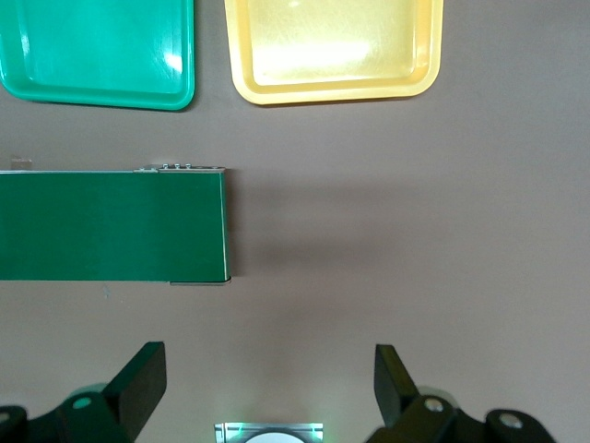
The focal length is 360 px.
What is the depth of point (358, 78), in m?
0.478
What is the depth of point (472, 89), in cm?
48.0
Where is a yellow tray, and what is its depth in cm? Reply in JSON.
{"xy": [296, 50], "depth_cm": 46.9}
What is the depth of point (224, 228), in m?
0.475
